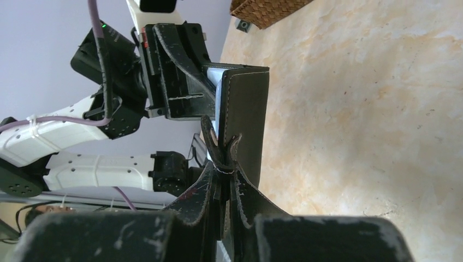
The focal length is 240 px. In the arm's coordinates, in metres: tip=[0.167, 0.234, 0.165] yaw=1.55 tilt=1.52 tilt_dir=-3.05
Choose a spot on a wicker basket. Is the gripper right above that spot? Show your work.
Wicker basket: at (261, 12)
Where the gripper would land: (385, 197)
Error right in the picture ≈ -0.066 m
Error up in the picture ≈ 0.349 m
Picture right, in the arm's axes = (cos(yaw), sin(yaw)) = (cos(1.55), sin(1.55)) = (0.021, 1.000)
Picture up, in the arm's axes = (-sin(yaw), cos(yaw)) = (-1.000, 0.021)
Move = error right × picture right + error up × picture up = -0.066 × (0.021, 1.000) + 0.349 × (-1.000, 0.021) = (-0.350, -0.059) m
Goal = tip + move = (0.167, 0.234) + (-0.350, -0.059) = (-0.183, 0.175) m
Distance to move = √((-0.350)² + (-0.059)²) = 0.355 m
Lined up (within 0.02 m)? 0.355 ≥ 0.02, so no
